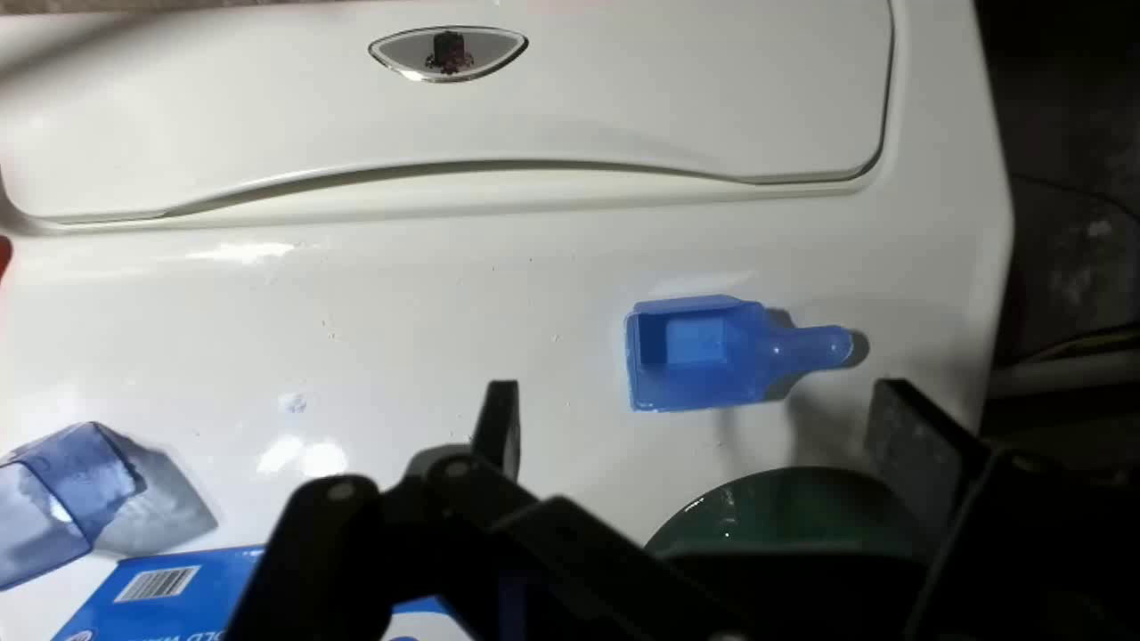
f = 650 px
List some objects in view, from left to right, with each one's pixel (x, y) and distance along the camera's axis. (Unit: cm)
clear blue plastic cup: [59, 491], 36.4 cm
blue cardboard box: [184, 596], 40.1 cm
blue plastic scoop: [710, 351], 39.1 cm
dark green bowl: [790, 508], 43.7 cm

